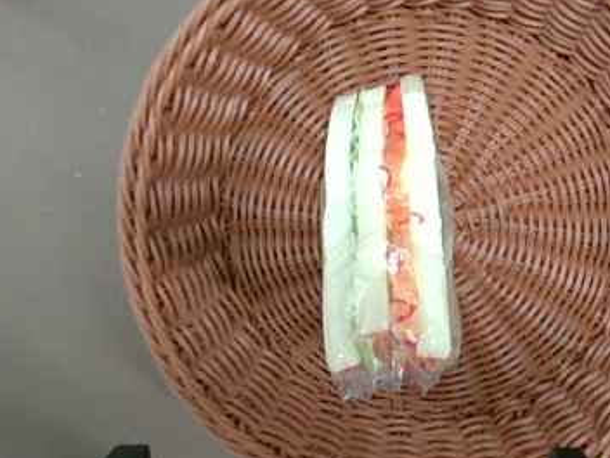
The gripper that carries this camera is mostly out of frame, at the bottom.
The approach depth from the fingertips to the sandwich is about 10.4 cm.
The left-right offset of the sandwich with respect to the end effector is 0.7 cm right.
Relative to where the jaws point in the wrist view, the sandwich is 3.7 cm up.
